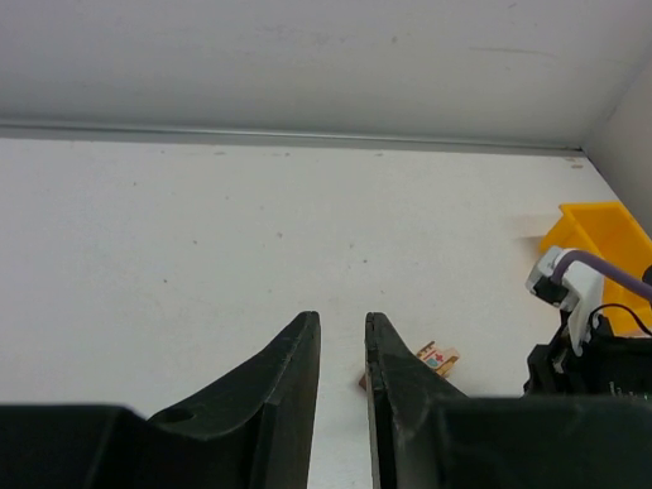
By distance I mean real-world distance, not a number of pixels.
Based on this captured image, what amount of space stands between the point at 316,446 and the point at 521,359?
0.27 metres

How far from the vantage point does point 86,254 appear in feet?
1.71

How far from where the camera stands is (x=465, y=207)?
0.72 meters

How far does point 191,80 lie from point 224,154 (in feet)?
0.34

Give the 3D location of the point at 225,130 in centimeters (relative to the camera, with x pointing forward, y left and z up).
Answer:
(71.5, 14.1, 16.0)

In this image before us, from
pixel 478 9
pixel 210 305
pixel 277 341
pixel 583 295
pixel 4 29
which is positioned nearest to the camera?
pixel 277 341

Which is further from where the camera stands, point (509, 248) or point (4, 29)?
point (509, 248)

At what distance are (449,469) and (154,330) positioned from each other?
487 millimetres

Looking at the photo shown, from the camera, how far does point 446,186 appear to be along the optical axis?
73.9cm

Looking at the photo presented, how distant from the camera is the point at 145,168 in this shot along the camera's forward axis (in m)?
0.62

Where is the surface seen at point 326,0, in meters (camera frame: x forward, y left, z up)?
(0.627, -0.002, 0.304)

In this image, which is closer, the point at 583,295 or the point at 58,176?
the point at 583,295

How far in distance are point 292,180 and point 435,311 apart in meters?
0.26

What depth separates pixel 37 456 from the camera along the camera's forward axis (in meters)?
0.03

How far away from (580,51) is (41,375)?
0.85 metres

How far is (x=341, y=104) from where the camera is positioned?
0.74 metres

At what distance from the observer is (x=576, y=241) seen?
61.1 centimetres

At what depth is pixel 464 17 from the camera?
26.99 inches

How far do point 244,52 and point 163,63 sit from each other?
0.10 meters

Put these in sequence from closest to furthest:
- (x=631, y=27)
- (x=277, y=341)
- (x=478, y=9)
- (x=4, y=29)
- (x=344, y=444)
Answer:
(x=277, y=341), (x=344, y=444), (x=4, y=29), (x=478, y=9), (x=631, y=27)

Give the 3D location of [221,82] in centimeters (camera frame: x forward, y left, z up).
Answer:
(67.4, 13.7, 21.4)

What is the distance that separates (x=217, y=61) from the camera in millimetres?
652

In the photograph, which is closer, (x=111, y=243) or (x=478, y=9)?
(x=111, y=243)
